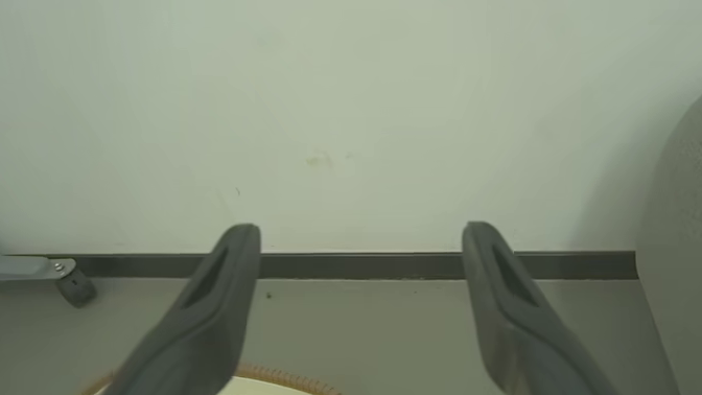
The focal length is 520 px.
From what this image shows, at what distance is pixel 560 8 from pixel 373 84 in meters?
0.204

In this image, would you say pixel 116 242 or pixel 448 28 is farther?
pixel 116 242

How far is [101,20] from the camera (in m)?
0.623

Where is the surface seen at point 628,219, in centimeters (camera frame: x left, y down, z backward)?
(-33.4, 2.6, -60.2)

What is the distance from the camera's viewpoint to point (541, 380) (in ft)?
0.246

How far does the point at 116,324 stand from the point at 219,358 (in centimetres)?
80.3

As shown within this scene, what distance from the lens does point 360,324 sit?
0.692 meters

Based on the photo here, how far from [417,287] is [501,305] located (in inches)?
25.27

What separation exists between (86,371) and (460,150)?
0.594m

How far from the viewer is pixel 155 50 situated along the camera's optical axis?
2.061ft

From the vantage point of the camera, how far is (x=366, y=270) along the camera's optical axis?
2.440ft

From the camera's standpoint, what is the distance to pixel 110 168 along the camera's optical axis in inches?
29.71

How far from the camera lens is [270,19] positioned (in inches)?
22.47

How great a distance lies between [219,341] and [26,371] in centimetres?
83.4

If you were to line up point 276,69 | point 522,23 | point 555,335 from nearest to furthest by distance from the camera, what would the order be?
point 555,335 < point 522,23 < point 276,69

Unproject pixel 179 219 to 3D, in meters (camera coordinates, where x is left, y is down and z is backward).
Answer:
(0.251, 0.033, -0.786)

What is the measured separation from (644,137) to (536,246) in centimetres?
18.7

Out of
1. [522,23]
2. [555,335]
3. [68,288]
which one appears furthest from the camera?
[68,288]

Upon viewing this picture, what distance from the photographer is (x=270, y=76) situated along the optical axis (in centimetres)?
61.1

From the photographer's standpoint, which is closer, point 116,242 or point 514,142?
point 514,142

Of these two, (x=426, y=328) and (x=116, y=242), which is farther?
(x=116, y=242)

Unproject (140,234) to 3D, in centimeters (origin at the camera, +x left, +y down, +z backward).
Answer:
(32.2, 5.7, -82.3)

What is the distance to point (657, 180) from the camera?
0.486 meters
